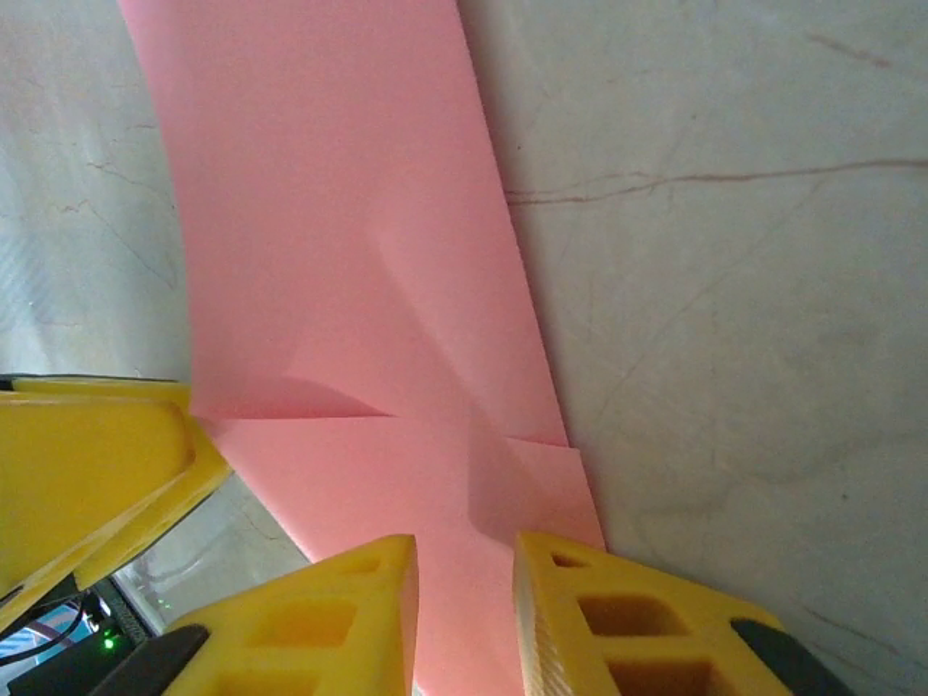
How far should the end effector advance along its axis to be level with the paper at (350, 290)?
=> 1.1 inches
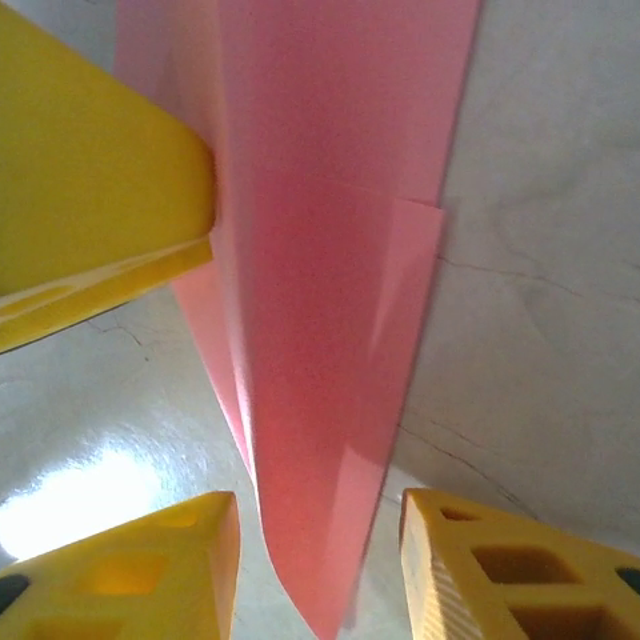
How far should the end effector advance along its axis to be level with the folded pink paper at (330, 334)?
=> 0.9 inches
